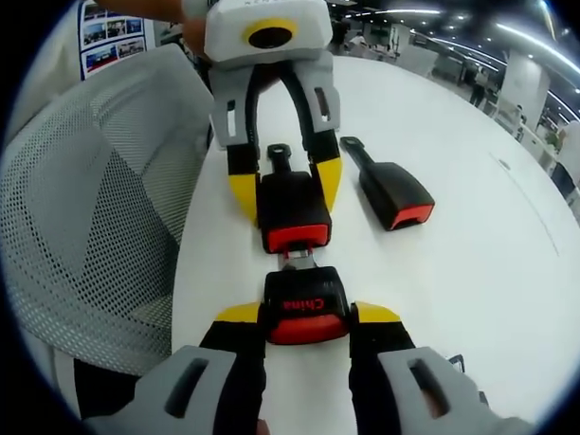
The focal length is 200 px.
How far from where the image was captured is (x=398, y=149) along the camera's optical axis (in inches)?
10.17

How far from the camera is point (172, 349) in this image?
10.4cm

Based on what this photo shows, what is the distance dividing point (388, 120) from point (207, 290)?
1.273 ft

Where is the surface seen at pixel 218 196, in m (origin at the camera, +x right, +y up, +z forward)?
(-0.077, 0.022, 0.205)

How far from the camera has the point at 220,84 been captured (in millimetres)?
113

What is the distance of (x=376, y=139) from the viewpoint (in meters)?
0.273

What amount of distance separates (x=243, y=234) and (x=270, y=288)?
2.69 inches

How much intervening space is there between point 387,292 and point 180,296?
0.162 metres

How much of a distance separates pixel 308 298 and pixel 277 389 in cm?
6.7

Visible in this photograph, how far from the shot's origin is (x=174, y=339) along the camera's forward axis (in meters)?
0.109

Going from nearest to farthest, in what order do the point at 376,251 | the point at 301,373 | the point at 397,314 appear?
the point at 301,373 < the point at 397,314 < the point at 376,251

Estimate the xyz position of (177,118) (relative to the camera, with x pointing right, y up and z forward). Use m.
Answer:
(-0.187, 0.162, 0.264)

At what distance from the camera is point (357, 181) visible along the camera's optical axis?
21.5 cm

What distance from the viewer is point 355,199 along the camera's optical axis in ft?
0.648

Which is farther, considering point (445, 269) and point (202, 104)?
point (202, 104)

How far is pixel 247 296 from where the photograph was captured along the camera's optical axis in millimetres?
136

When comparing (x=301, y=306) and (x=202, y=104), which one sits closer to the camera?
(x=301, y=306)

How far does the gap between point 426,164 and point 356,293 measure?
0.229 m

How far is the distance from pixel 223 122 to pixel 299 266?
117mm

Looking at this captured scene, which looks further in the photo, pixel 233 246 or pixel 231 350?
pixel 233 246

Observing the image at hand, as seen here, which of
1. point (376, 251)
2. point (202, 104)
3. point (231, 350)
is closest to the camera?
point (231, 350)

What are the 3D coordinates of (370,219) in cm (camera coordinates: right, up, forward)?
(7.6, -0.2, 18.0)

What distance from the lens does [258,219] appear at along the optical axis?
158 mm
